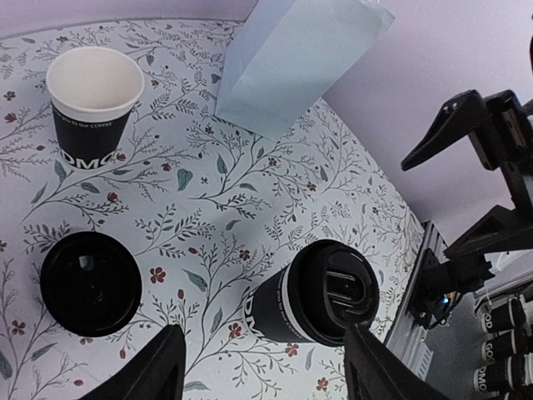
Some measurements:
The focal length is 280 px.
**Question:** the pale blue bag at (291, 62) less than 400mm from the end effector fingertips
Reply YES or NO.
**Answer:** YES

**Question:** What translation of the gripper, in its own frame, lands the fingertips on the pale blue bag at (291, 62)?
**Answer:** In the gripper frame, the offset from the fingertips to the pale blue bag at (291, 62) is 3.2cm to the right, 9.6cm up and 31.1cm forward.

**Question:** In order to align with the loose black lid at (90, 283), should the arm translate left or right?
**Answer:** That's left.

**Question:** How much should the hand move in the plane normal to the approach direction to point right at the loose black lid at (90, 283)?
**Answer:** The gripper should go 15.4cm to the left and 7.3cm down.

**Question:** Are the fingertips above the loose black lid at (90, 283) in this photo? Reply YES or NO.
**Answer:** NO.

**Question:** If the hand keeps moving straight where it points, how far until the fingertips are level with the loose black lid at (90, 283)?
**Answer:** Roughly 9.4cm.

